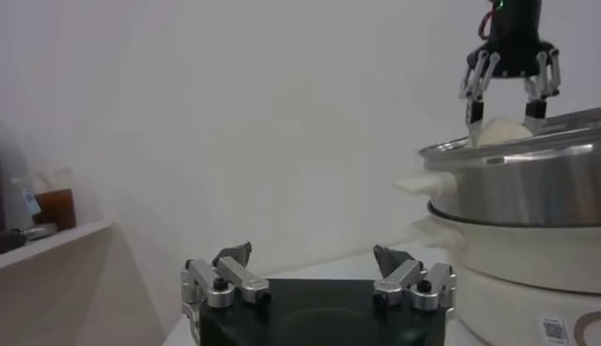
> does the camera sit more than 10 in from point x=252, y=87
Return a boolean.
true
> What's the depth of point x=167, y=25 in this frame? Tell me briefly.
Somewhere near 24.8 in.
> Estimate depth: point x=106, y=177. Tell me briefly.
Roughly 26.4 in.
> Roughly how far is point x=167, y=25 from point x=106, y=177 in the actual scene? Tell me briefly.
13.7 in or so.
